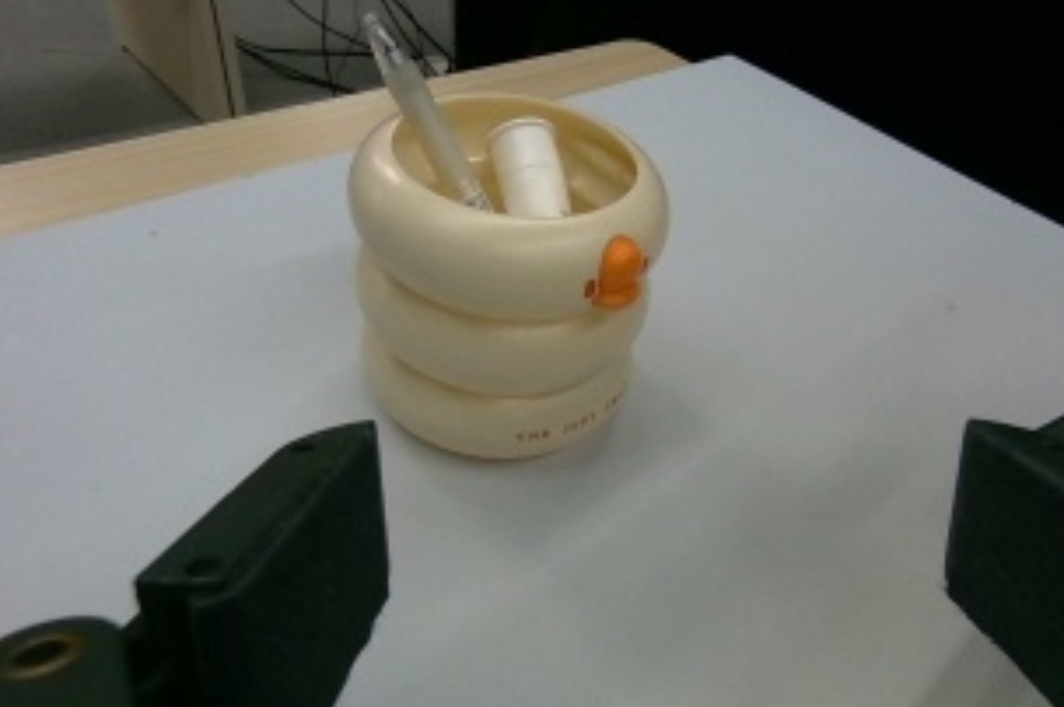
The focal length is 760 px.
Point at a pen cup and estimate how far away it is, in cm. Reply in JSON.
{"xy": [505, 274], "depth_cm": 21.3}
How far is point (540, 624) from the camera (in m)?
0.237
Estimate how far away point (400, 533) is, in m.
0.251
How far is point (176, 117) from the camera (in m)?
1.663
